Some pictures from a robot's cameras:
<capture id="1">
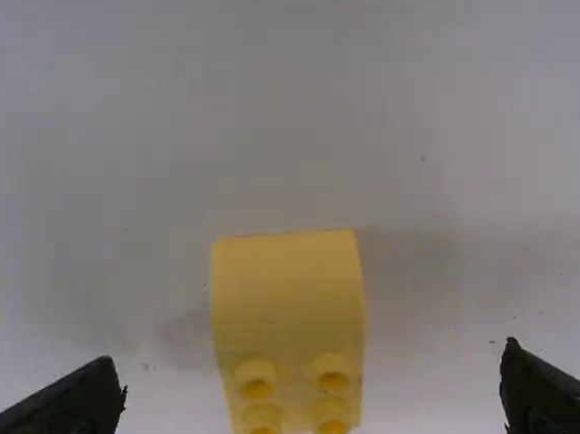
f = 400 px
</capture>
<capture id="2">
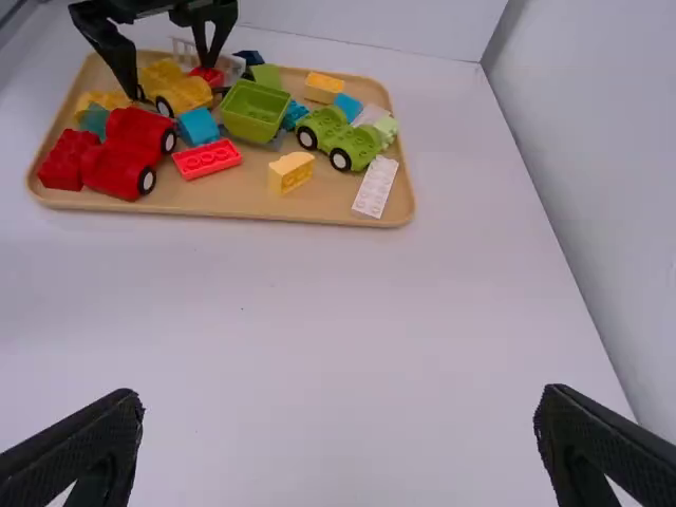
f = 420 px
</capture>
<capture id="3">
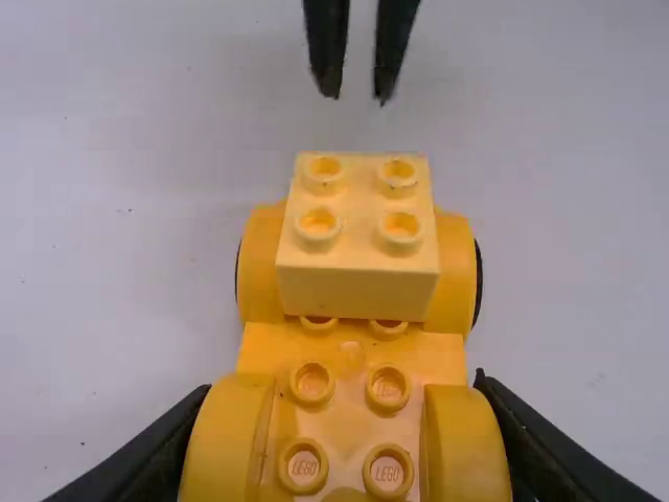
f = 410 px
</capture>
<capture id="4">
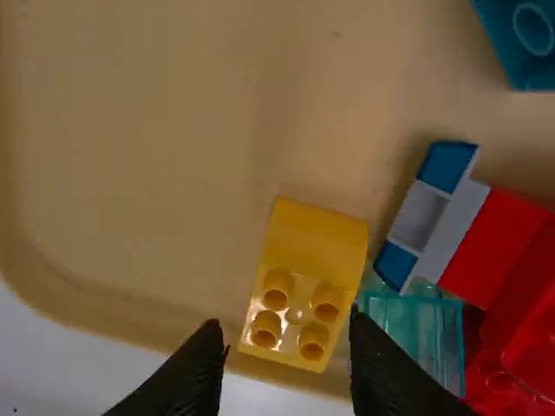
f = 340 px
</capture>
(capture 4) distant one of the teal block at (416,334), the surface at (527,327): teal block at (416,334)
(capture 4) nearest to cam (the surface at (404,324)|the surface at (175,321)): surface at (404,324)
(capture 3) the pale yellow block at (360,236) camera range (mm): 84
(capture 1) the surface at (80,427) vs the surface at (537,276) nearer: surface at (80,427)
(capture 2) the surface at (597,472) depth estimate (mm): 79
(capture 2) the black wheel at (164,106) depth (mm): 456
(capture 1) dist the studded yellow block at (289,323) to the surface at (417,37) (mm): 59
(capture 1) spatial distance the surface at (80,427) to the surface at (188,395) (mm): 42
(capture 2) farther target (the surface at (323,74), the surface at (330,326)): surface at (323,74)
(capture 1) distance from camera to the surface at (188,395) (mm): 119
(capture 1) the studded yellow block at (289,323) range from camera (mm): 78
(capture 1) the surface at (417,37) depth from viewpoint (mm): 73
